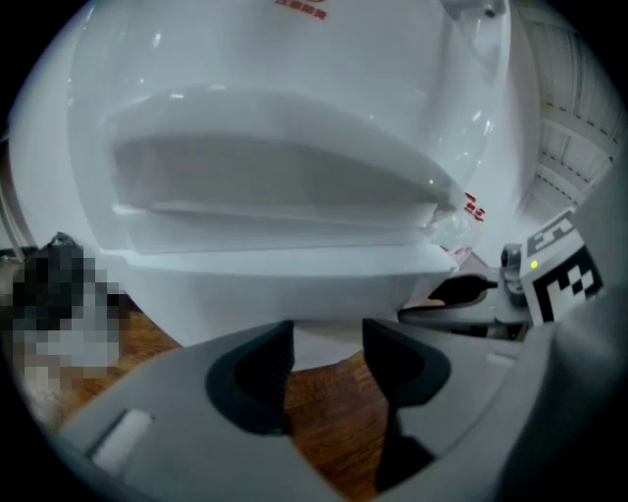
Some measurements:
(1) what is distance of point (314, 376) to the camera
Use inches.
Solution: 12.1 in
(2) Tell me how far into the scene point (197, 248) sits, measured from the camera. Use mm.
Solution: 83 mm
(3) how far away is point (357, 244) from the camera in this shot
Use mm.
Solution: 123 mm
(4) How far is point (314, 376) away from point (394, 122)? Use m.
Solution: 0.483 m
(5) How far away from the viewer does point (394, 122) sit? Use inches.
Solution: 3.3 in
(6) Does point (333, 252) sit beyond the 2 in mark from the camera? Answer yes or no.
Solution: yes
